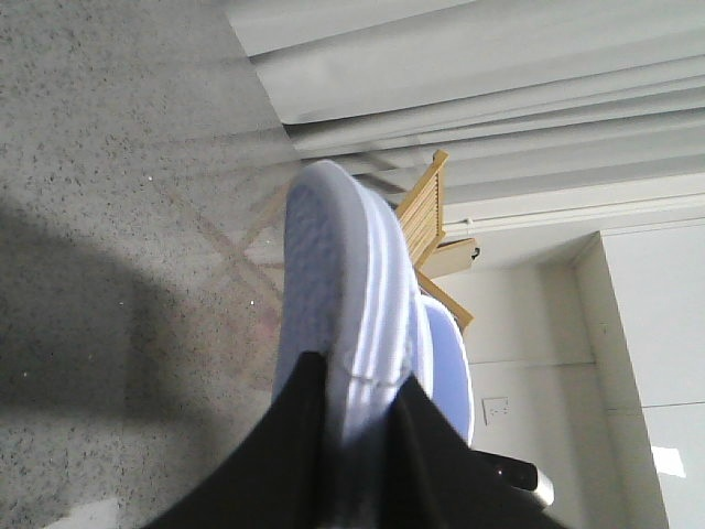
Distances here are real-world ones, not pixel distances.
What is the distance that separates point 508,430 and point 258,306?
139.8 cm

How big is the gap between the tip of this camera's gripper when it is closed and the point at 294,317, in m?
0.027

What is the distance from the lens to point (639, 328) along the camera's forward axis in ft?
4.711

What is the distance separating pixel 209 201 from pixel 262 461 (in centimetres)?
50.2

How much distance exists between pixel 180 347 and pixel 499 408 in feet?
5.187

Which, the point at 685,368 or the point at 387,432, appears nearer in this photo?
the point at 387,432

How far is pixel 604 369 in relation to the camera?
1639mm

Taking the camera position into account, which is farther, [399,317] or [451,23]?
[451,23]

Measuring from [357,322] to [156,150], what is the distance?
15.71 inches

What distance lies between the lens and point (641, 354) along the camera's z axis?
1423 mm

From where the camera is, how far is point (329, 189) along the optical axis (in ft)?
0.406

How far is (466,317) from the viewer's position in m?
0.863

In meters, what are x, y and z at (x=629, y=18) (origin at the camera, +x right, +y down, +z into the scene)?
(0.374, -0.303, 0.741)

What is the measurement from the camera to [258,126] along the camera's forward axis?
76.0cm

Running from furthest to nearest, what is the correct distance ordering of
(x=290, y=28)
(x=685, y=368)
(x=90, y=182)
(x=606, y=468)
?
1. (x=606, y=468)
2. (x=685, y=368)
3. (x=290, y=28)
4. (x=90, y=182)

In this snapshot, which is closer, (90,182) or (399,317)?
(399,317)

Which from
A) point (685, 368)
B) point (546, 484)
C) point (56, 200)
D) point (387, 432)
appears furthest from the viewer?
point (685, 368)

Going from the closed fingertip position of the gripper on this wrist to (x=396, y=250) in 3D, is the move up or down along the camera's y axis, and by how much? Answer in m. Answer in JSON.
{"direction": "up", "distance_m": 0.031}

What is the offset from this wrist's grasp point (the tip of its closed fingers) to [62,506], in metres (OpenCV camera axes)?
(-0.156, 0.109, 0.178)

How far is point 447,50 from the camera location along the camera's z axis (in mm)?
774

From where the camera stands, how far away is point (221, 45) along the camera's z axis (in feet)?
2.096

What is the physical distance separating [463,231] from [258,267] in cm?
89.0

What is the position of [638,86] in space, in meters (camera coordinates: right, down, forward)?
(0.477, -0.261, 0.917)

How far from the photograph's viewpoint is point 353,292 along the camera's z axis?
98 mm

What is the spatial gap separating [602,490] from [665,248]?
788 mm

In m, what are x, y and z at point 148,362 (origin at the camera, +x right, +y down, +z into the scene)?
(-0.150, 0.087, 0.399)

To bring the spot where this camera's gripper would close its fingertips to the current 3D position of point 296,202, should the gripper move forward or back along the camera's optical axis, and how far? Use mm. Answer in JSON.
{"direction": "forward", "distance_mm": 22}
